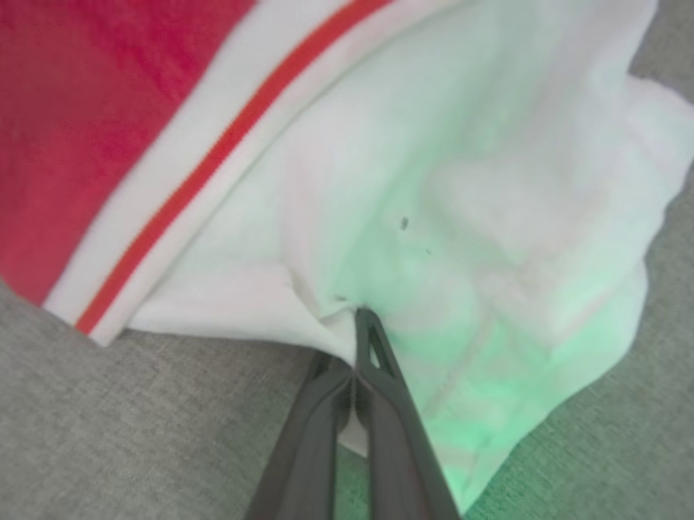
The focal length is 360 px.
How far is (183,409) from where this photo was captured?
0.314 feet

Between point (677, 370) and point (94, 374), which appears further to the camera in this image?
point (677, 370)

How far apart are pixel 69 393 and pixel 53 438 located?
0.014 m

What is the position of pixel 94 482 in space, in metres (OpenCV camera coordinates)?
(-0.069, 0.061, 0.095)

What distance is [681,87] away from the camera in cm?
11.9

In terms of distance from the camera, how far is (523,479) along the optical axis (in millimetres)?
111

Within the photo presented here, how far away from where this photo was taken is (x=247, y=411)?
98 mm

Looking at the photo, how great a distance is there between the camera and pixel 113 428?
0.308 feet

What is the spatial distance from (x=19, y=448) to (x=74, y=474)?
0.016 m

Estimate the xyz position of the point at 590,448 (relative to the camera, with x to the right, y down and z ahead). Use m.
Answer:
(0.078, 0.060, 0.112)

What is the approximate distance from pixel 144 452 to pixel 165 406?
0.047ft

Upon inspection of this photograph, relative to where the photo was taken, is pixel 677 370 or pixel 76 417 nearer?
pixel 76 417

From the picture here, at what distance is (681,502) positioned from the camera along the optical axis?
11.6cm

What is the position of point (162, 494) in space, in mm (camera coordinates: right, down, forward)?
(-51, 65, 97)

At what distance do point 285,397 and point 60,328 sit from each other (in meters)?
0.060

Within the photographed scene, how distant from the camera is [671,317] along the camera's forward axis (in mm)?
115

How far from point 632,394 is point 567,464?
0.031 meters

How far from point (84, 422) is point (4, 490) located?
1.27 inches

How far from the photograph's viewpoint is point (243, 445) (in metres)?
0.099

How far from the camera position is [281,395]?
98mm
